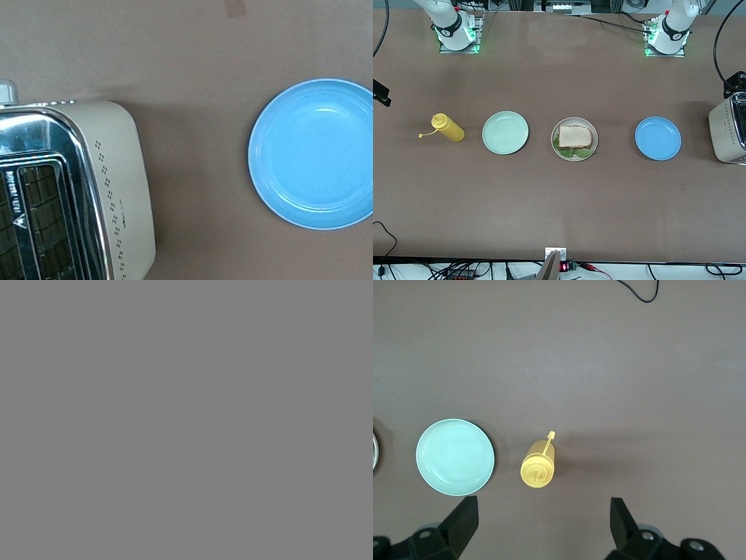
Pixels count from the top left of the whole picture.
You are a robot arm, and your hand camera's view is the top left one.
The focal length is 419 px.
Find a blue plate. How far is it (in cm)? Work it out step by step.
Location: (326, 153)
Edges: (326, 79), (326, 229)
Apparent size = 229 - 79 = 150 px
Actual size: about 19.9 cm
Distance = focal length * actual size / apparent size = 419 * 19.9 / 150 = 55.6 cm
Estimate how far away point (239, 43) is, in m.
0.541
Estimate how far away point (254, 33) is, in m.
0.539
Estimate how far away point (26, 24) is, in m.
0.546
